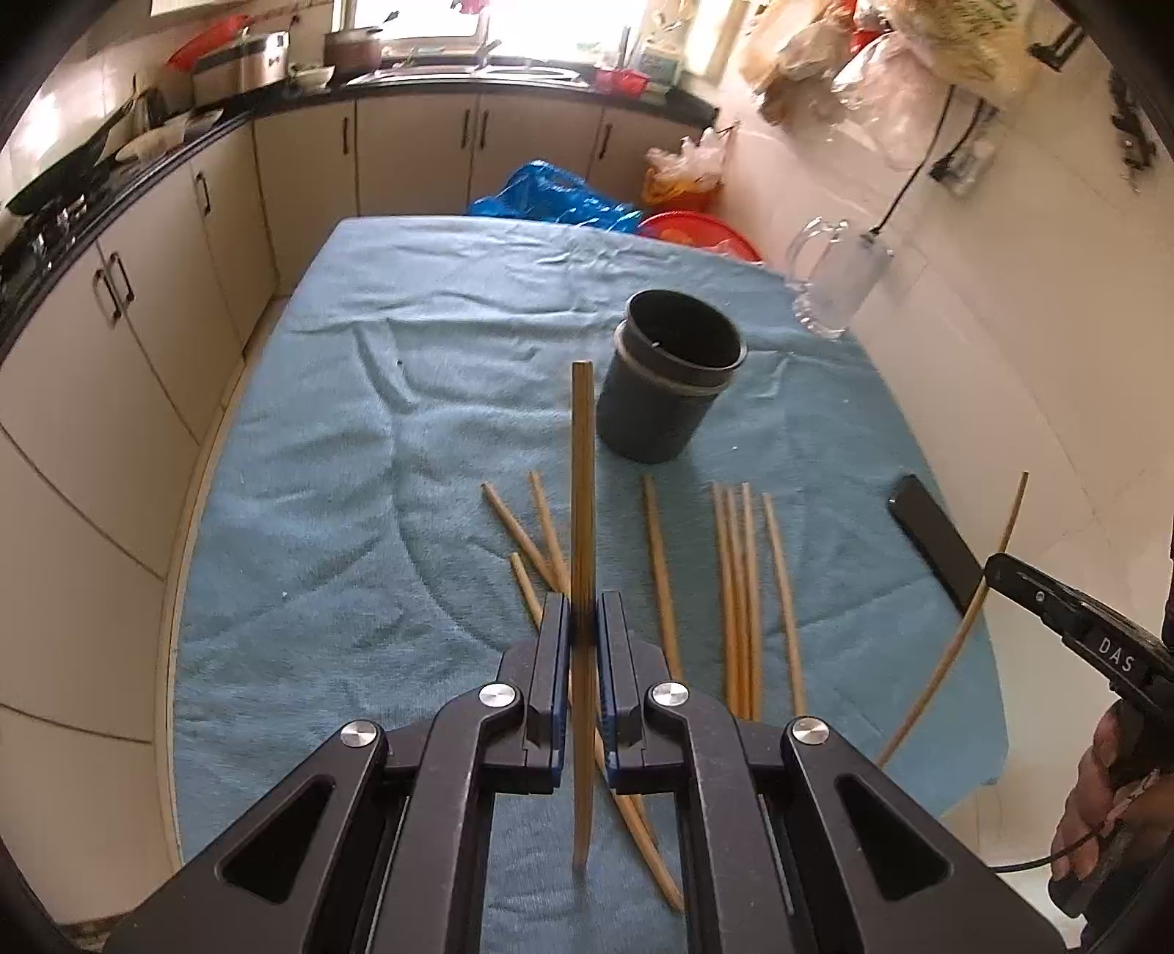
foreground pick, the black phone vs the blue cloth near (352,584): the blue cloth
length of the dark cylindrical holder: 12cm
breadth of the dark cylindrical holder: 7cm
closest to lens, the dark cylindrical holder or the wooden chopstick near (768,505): the dark cylindrical holder
